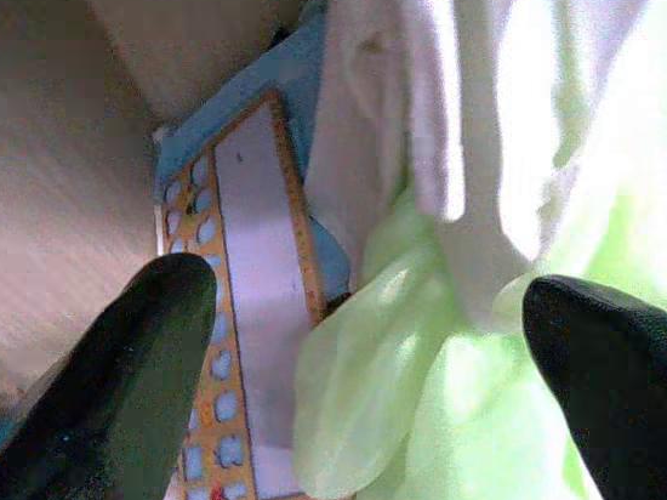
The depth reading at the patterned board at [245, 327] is forty-five centimetres.
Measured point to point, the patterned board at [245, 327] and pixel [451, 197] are thirty-four centimetres apart.
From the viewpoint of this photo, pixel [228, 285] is forty-seven centimetres away.
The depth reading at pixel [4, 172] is thirty-seven centimetres.
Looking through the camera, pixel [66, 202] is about forty-two centimetres away.
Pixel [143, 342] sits seven centimetres from the camera.
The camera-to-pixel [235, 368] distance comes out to forty-four centimetres.
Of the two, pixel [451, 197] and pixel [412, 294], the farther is pixel [412, 294].
